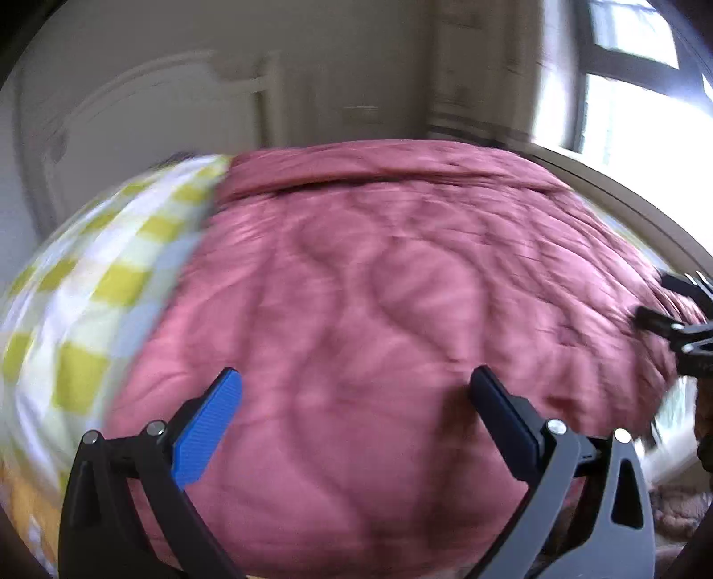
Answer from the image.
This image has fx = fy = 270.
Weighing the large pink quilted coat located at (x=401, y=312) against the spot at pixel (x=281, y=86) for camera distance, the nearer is the large pink quilted coat located at (x=401, y=312).
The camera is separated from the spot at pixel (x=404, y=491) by 8.1 cm.
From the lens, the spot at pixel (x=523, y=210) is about 26.2 cm away.
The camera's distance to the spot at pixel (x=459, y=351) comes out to 12.5 cm.
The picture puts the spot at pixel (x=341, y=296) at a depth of 16.1 cm.
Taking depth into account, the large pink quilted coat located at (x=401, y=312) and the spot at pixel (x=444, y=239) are 9.3 cm apart.
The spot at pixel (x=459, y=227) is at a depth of 22.4 cm.
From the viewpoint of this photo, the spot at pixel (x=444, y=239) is 20.8 cm away.
